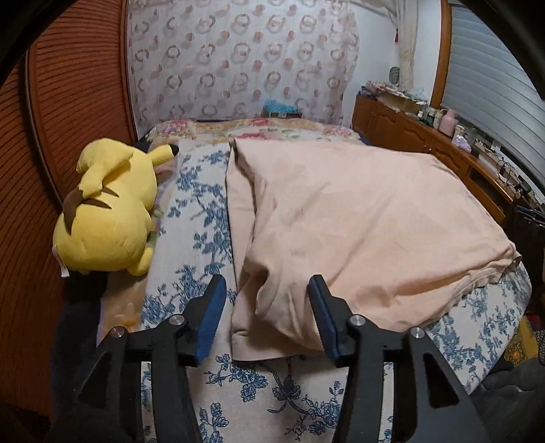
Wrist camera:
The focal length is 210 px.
Pick the nearer of the yellow plush toy at x=109, y=211 and the peach T-shirt at x=358, y=225.
the peach T-shirt
Checking: how far is the blue-flowered bed sheet at x=201, y=218 from my camera right now in millimeters? Spell it out.
two hundred fourteen millimetres
From where this photo was taken, how far away is the surface at x=405, y=87 in millimeters? Spell it out.
one thousand three hundred thirty-seven millimetres
how far between the peach T-shirt at x=358, y=225 and the yellow plush toy at x=109, y=211
[millimeters] Spell it out.
four hundred twenty-one millimetres
What's the depth to the surface at x=445, y=250 in millimeters? Spell it out.
one hundred eighty-two millimetres
